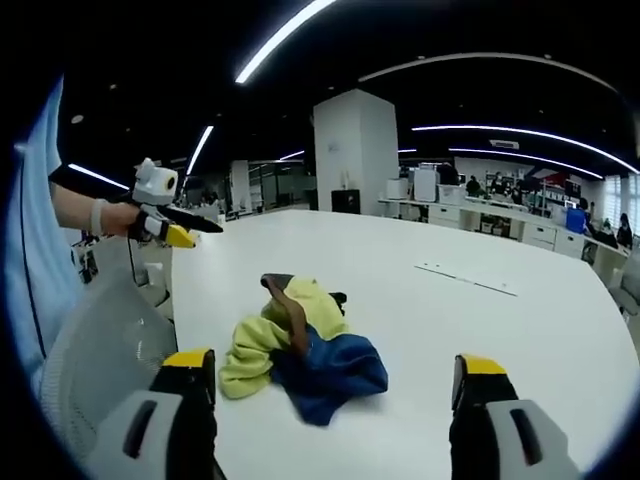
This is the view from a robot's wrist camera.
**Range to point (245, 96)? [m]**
2.454 m.

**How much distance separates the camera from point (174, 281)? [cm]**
52.6 cm.

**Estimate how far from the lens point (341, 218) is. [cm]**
123.5 cm.

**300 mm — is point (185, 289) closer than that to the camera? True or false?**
False.

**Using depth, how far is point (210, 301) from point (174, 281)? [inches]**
9.5 in.

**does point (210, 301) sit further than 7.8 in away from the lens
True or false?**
True.

